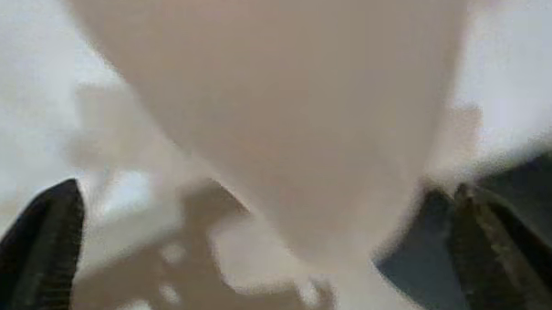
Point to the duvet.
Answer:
[267, 59]

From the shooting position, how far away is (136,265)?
2.178ft

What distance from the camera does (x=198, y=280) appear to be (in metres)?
0.680

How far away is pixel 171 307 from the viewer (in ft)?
2.221

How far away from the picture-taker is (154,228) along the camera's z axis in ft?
2.183
